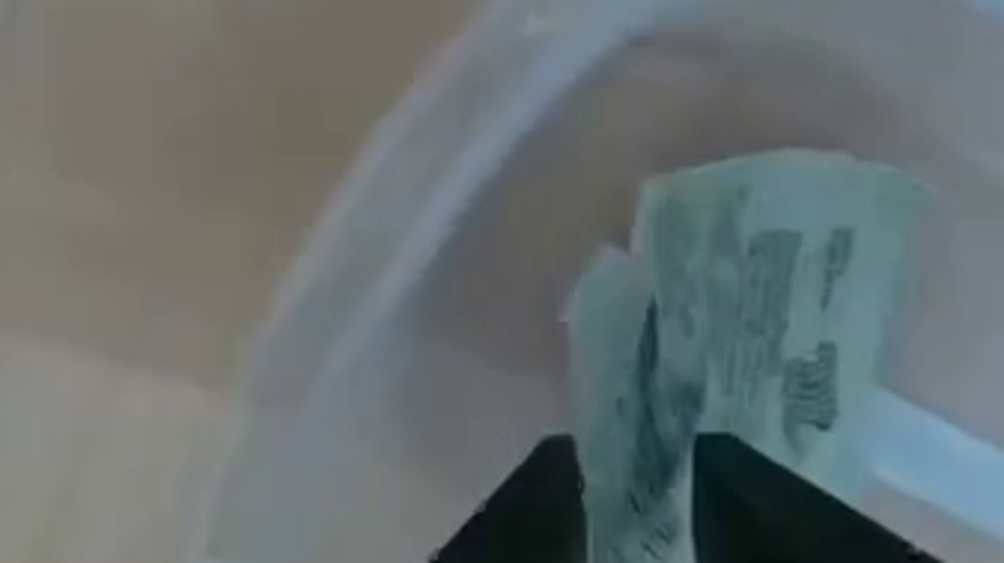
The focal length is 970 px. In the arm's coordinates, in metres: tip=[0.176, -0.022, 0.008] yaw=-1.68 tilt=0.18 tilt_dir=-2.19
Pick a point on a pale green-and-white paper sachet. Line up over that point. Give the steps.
Pale green-and-white paper sachet: pixel (755, 317)
Where the gripper would land: (629, 464)
Offset right in the image: about 0.015 m
Offset up in the image: about 0.016 m
Image right, in the arm's axes = (cos(yaw), sin(yaw)) = (cos(-1.68), sin(-1.68)) = (-0.109, -0.994)
Image up, in the arm's axes = (-sin(yaw), cos(yaw)) = (0.994, -0.109)
Move = offset right * image right + offset up * image up = 0.015 * (-0.109, -0.994) + 0.016 * (0.994, -0.109) = (0.014, -0.017) m
New position = tip + move = (0.176, -0.022) + (0.014, -0.017) = (0.190, -0.039) m
Length of the move = sqrt(0.014^2 + (-0.017)^2) = 0.022 m
Lined up before the move (within 0.02 m)? 0.022 >= 0.02, so no
